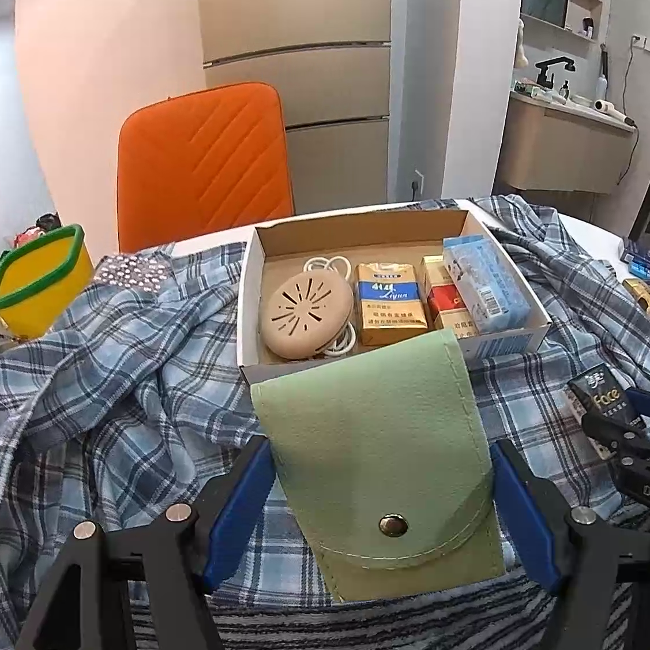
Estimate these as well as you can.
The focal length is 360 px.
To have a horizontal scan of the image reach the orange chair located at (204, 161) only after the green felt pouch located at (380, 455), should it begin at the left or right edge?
right
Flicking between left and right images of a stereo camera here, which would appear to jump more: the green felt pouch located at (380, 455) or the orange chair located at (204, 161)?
the green felt pouch
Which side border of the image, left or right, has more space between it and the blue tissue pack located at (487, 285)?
left
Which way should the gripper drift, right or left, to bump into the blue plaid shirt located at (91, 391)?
left
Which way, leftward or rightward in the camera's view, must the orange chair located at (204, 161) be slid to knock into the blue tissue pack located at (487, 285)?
rightward
